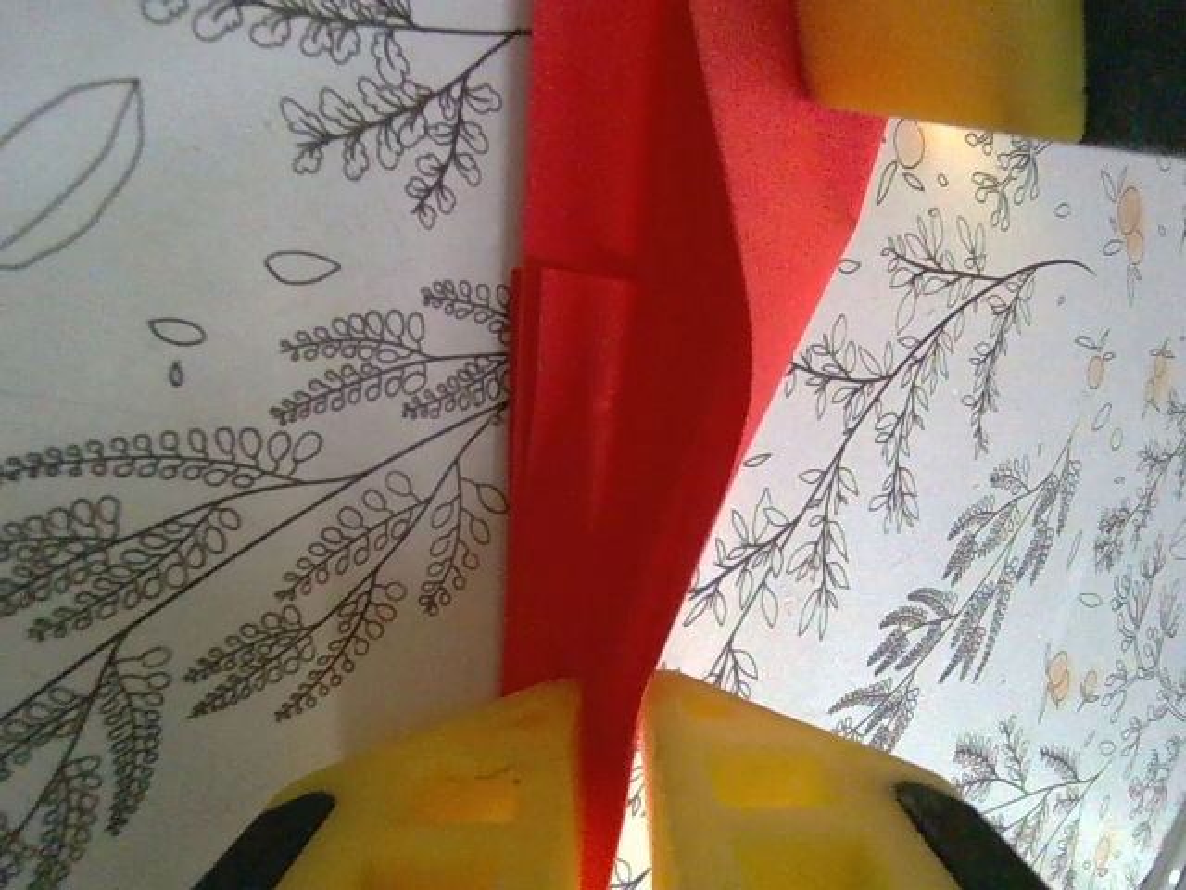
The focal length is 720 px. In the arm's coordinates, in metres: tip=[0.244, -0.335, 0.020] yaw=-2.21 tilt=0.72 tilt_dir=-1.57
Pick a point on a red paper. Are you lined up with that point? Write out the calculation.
Red paper: pixel (693, 193)
Where the gripper would land if lowered straight down: (613, 710)
Error right in the image ≈ 0.010 m
Error up in the image ≈ 0.066 m
Image right, in the arm's axes = (cos(yaw), sin(yaw)) = (cos(-2.21), sin(-2.21)) = (-0.597, -0.803)
Image up, in the arm's axes = (-sin(yaw), cos(yaw)) = (0.803, -0.597)
Move = error right × image right + error up × image up = 0.010 × (-0.597, -0.803) + 0.066 × (0.803, -0.597) = (0.047, -0.047) m
Target = tip + move = (0.244, -0.335) + (0.047, -0.047) = (0.291, -0.382) m
Length of the move = √(0.047² + (-0.047)²) = 0.066 m
Lined up (within 0.02 m)? 0.066 ≥ 0.02, so no
